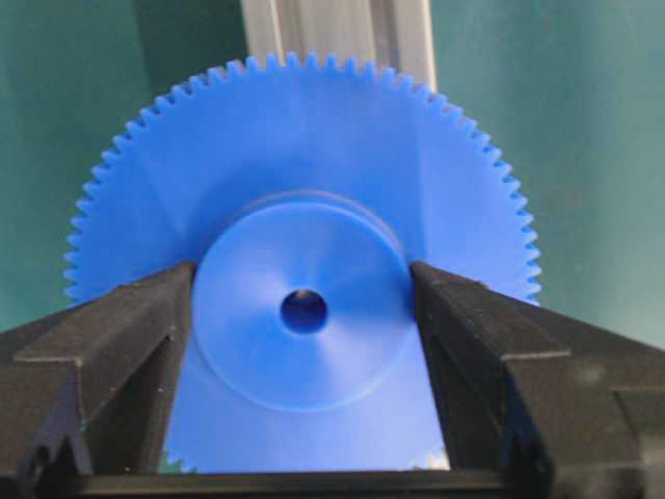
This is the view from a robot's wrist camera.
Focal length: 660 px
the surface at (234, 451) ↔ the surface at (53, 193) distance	14.7 cm.
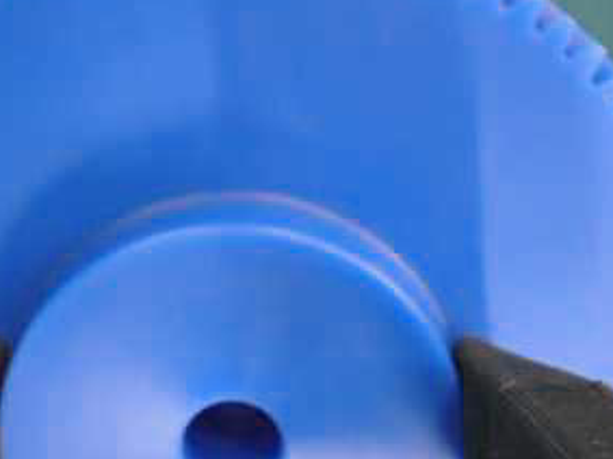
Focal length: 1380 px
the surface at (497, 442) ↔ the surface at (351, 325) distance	2.1 cm.
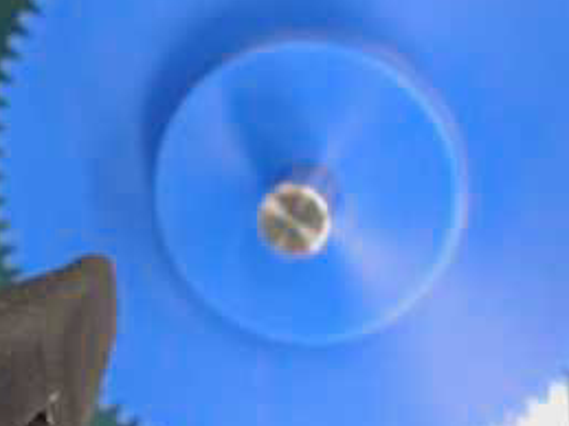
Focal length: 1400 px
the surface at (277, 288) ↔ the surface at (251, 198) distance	1.7 cm.
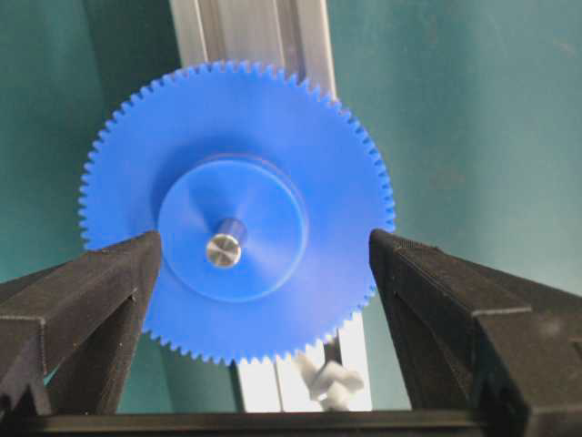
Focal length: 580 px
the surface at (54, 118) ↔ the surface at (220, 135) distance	10.5 cm.
